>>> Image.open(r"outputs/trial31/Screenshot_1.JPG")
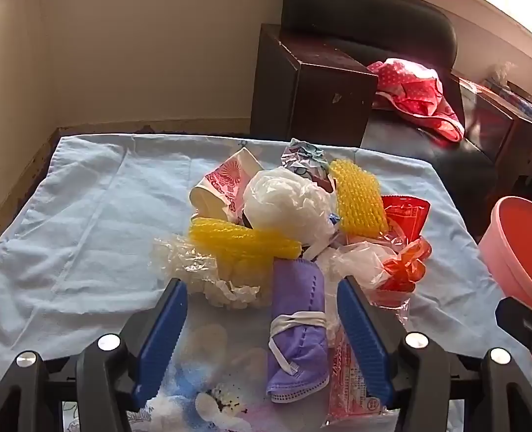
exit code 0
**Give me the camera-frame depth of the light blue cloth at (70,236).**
roughly 9.7 inches

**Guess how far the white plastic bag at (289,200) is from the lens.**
roughly 8.0 inches

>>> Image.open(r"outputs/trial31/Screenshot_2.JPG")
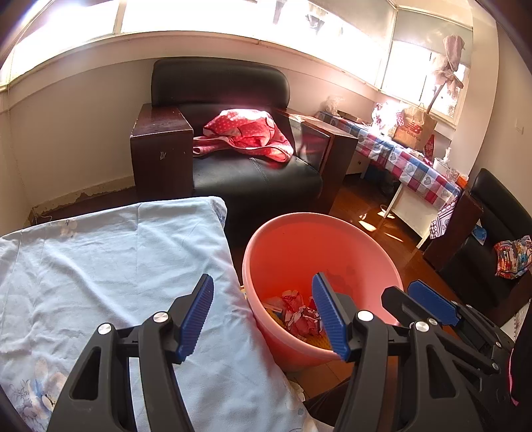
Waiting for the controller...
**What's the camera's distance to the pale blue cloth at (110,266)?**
roughly 8.8 inches

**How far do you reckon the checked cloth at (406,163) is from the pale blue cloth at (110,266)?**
roughly 59.6 inches

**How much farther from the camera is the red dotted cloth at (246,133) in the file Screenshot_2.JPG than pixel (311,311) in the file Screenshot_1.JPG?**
26.2 inches

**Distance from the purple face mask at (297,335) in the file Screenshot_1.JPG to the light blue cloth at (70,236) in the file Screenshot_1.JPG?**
roughly 8.8 inches

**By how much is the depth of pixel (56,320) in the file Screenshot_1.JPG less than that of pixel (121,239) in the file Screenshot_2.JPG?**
3.0 inches

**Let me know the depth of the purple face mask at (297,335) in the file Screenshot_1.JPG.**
roughly 7.0 inches

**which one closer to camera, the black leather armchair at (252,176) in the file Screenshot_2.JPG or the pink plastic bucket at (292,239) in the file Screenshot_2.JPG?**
the pink plastic bucket

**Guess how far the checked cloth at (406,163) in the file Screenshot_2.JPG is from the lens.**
roughly 42.4 inches

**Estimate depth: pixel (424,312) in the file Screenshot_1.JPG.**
roughly 9.1 inches

